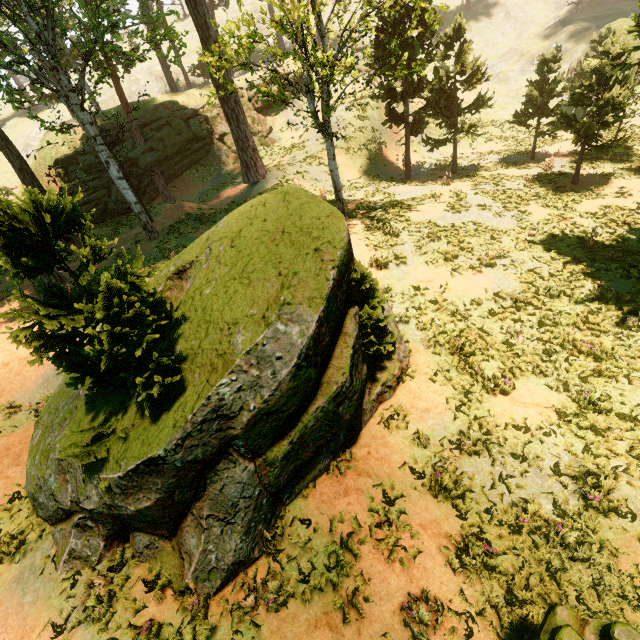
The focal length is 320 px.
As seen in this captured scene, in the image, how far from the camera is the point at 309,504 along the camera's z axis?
6688 millimetres

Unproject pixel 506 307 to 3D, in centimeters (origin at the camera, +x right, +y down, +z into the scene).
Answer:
(608, -41, 1043)

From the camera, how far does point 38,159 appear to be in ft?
101

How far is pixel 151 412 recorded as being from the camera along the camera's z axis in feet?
18.9

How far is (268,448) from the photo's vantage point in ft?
19.4

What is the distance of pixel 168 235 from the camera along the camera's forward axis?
19.7 m

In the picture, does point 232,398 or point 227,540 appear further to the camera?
point 227,540

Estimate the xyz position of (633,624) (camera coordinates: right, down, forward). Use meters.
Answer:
(4.56, 4.43, 4.66)

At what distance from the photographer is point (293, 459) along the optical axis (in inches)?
244

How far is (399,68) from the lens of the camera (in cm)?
1339

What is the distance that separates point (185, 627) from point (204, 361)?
15.1 ft

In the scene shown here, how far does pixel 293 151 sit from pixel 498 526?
29.3 meters

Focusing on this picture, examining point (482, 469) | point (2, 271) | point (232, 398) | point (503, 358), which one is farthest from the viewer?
point (2, 271)

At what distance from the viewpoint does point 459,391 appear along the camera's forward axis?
8.37 m

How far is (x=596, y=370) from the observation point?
26.5 feet

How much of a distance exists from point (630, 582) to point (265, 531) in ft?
19.9

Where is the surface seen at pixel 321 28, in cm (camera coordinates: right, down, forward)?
(5, -1043, 1145)

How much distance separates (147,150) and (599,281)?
3359cm

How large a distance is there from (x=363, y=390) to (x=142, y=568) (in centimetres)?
575

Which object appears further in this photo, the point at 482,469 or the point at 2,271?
the point at 2,271

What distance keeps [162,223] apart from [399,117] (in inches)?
719

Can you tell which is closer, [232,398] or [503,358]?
[232,398]

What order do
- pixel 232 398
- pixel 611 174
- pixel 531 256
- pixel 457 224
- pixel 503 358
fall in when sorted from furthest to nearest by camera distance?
pixel 611 174 > pixel 457 224 > pixel 531 256 > pixel 503 358 > pixel 232 398
